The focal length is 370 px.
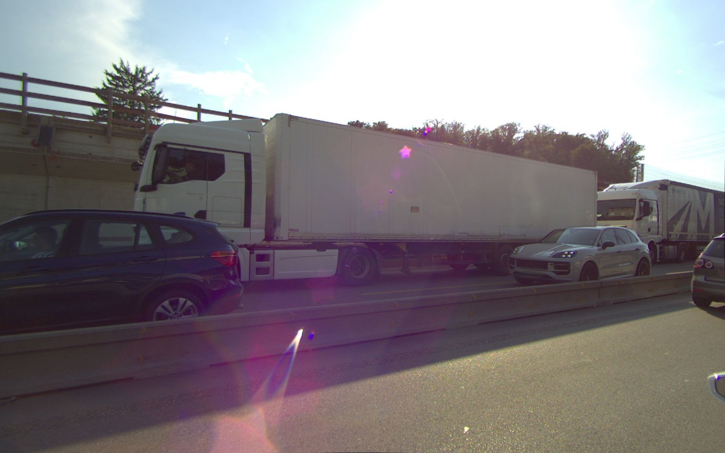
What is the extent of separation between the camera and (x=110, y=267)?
13.7 feet

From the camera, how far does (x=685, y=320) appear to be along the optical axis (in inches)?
250

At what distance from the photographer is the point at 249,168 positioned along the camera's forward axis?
827 cm

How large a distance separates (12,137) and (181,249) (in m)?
11.0

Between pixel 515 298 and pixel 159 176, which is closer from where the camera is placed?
pixel 515 298

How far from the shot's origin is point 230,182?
806 cm

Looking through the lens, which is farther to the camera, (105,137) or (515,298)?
(105,137)

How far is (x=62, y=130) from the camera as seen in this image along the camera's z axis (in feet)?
38.6

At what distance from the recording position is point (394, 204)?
33.5 ft

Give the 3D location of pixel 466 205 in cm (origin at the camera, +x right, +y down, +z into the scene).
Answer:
(319, -73, 1169)

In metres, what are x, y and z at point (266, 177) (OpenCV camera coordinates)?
(-2.39, -1.19, 9.02)

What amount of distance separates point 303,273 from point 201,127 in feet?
12.6

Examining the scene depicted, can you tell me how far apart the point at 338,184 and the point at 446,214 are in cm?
371

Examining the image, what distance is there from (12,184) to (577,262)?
1700cm

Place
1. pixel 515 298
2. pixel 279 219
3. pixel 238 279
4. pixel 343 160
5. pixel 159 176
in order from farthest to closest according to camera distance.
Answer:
pixel 343 160 → pixel 279 219 → pixel 159 176 → pixel 515 298 → pixel 238 279

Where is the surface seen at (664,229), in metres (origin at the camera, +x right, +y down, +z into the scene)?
(14.88, 0.01, 18.52)

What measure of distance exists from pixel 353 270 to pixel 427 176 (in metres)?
3.43

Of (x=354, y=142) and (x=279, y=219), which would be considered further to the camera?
(x=354, y=142)

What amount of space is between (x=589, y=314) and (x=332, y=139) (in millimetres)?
6562

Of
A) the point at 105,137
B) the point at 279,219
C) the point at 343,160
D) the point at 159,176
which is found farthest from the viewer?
the point at 105,137

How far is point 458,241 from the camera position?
484 inches

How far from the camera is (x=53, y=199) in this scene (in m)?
12.5

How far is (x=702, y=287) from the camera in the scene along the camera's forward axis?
22.6 ft
